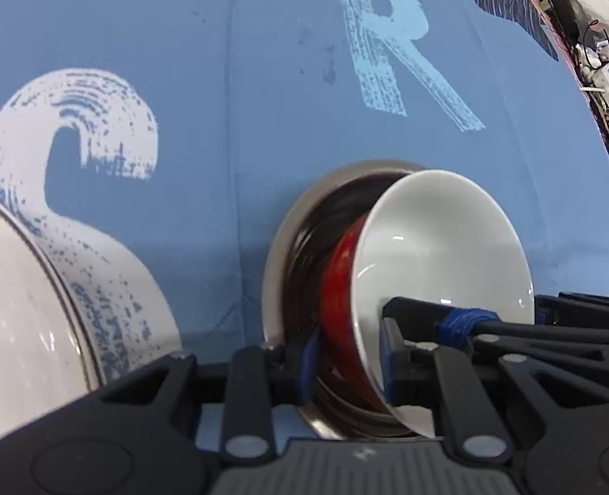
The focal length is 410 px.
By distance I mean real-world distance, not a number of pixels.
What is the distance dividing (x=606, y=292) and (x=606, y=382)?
0.306 metres

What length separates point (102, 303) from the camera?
0.558 feet

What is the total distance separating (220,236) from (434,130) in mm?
177

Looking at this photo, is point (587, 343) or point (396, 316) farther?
point (396, 316)

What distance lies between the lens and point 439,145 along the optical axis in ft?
0.909

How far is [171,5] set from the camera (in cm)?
23.2

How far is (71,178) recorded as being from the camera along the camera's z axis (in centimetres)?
18.0

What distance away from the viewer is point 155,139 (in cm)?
20.3

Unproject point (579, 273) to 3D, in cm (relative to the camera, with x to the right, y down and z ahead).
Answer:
(24.0, 2.6, 29.8)

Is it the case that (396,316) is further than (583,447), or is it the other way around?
(396,316)

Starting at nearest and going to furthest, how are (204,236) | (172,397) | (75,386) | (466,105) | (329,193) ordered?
(172,397)
(75,386)
(329,193)
(204,236)
(466,105)

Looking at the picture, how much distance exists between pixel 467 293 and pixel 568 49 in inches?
31.98

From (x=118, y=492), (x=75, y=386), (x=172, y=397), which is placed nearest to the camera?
(x=118, y=492)

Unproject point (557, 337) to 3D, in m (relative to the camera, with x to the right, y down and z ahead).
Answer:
(0.084, 0.032, 0.116)

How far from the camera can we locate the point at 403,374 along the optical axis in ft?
0.321

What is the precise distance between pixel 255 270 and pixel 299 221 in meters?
0.051

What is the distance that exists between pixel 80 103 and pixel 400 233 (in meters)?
0.187

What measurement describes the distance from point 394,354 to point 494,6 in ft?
1.639

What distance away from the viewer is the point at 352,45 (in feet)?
0.915

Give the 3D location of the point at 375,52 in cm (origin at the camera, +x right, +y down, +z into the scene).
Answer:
(5.2, -15.2, 28.6)

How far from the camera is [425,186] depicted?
0.535 ft

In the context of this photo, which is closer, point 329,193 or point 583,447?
point 583,447

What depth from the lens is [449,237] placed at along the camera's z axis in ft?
0.602
